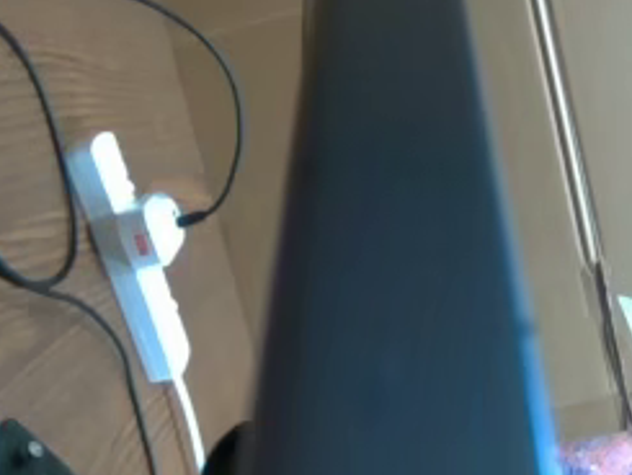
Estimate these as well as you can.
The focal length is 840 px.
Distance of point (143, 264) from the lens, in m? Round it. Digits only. 0.64
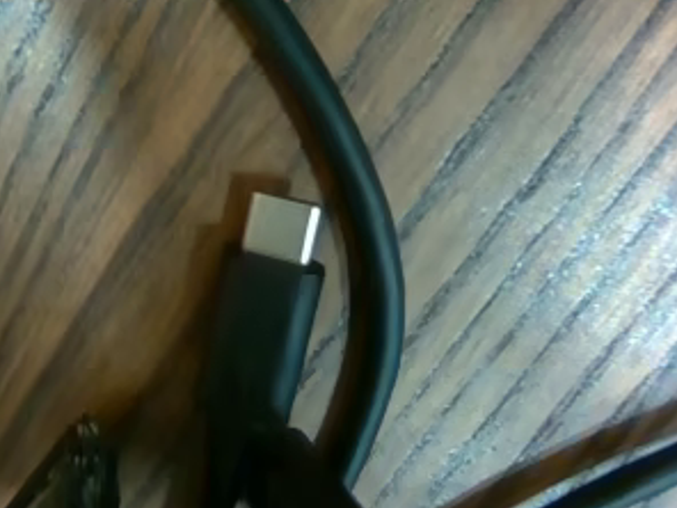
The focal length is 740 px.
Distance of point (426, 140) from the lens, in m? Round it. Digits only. 0.09
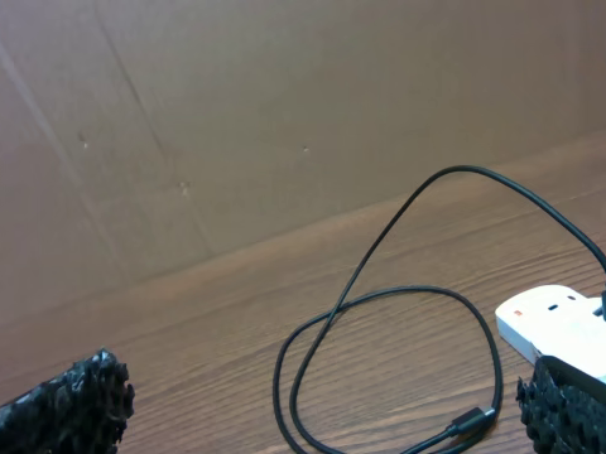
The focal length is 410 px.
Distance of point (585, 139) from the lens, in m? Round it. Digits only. 0.58
